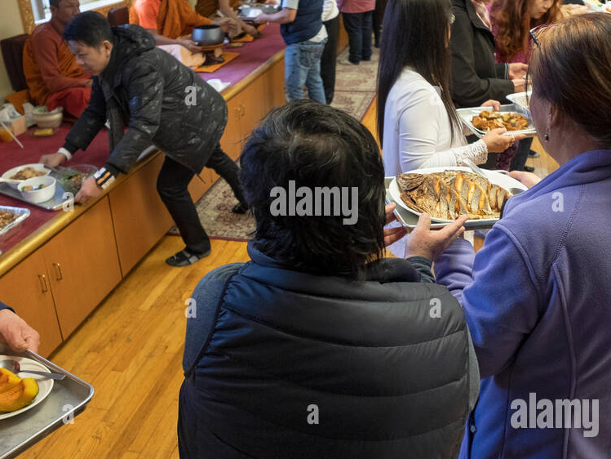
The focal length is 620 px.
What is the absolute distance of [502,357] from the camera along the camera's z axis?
1.06m

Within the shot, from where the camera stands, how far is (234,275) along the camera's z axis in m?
0.88

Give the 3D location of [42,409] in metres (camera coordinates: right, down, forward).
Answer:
(-0.51, 0.35, 1.20)

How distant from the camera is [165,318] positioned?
298 centimetres

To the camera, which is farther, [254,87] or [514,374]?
[254,87]

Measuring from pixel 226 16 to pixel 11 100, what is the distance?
2629 mm

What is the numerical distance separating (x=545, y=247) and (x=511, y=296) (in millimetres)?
96

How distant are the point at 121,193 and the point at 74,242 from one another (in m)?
0.45

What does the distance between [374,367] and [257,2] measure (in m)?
6.39

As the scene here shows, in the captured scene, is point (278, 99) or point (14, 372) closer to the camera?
point (14, 372)

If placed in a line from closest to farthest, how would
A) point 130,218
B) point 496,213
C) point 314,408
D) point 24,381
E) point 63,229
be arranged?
1. point 314,408
2. point 24,381
3. point 496,213
4. point 63,229
5. point 130,218

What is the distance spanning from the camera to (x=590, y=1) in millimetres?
4331

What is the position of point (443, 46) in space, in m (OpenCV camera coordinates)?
(0.43, -0.57, 1.94)

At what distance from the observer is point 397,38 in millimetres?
1950

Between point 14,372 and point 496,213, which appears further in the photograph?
point 496,213

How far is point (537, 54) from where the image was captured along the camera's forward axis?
3.53 ft

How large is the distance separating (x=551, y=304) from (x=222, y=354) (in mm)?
527

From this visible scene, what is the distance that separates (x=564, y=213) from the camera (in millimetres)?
968

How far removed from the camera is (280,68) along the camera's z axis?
5414 millimetres

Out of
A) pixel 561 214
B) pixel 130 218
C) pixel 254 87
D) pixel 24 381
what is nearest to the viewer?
pixel 561 214

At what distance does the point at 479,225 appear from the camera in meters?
1.51

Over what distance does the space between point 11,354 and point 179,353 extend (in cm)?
143

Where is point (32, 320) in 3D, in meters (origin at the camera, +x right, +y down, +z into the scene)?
(-1.10, 0.37, 2.49)
